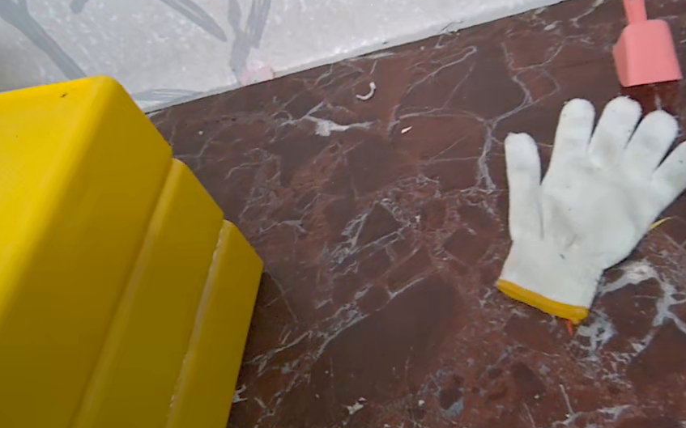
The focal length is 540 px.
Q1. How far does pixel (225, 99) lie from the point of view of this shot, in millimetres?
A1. 693 mm, roughly.

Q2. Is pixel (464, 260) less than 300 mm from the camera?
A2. Nope

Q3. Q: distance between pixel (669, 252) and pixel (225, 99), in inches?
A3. 20.4 in or so.

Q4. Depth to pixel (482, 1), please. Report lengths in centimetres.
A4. I'd say 64.1 cm.

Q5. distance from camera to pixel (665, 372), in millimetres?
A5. 357 mm.

